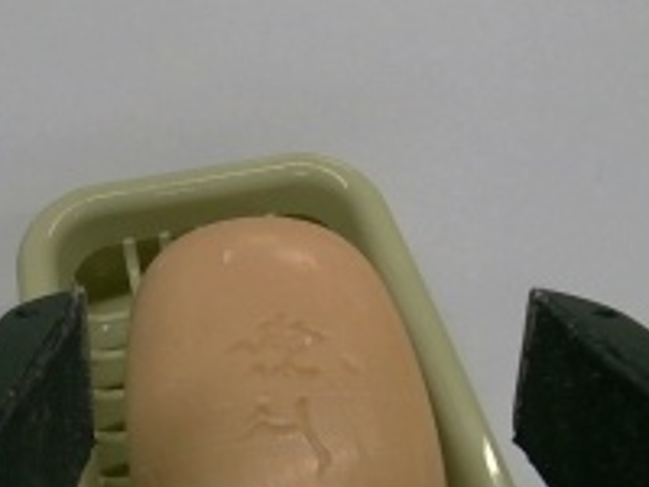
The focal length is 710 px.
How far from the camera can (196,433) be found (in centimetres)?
10.9

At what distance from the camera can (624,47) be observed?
0.264 meters

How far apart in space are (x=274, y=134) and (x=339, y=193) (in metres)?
0.056

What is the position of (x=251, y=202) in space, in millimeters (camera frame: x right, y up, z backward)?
(-18, 10, -168)

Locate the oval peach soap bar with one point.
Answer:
(287, 452)

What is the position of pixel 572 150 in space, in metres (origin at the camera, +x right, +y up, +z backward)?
(0.075, 0.028, -0.231)

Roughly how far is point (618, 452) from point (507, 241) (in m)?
0.130

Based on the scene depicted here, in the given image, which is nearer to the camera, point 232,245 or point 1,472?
point 1,472

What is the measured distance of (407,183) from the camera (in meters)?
0.214

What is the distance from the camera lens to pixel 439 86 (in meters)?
0.240

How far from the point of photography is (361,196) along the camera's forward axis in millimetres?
167

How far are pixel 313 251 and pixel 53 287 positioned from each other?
0.055 metres

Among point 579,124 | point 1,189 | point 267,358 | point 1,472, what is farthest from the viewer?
point 579,124

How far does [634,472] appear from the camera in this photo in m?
0.077

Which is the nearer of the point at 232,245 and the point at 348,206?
the point at 232,245

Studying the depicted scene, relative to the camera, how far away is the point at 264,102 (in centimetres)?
22.4

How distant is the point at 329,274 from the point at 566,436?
0.056 m

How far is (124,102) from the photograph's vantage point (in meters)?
0.216
